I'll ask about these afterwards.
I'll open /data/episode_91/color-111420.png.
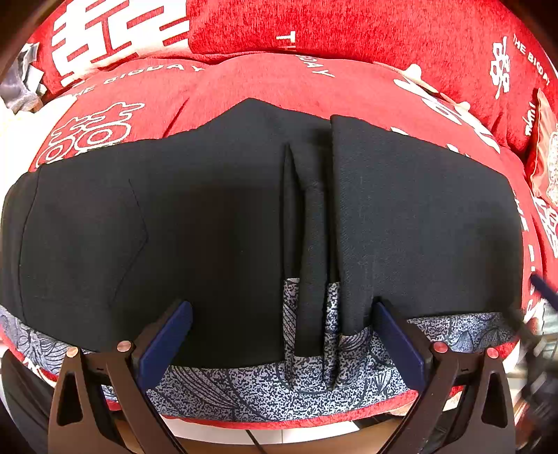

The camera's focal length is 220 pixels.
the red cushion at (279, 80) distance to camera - 215 mm
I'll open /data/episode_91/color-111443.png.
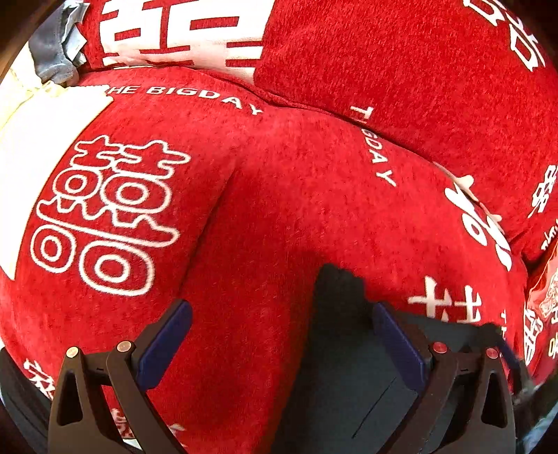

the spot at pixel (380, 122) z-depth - 280 mm
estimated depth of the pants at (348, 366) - 100 mm
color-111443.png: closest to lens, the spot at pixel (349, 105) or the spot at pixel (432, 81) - the spot at pixel (432, 81)
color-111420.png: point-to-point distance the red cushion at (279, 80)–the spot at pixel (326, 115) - 93 mm
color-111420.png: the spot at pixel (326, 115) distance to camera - 183 mm
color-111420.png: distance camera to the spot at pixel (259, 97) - 193 mm
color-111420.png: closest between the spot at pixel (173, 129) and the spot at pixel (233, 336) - the spot at pixel (233, 336)
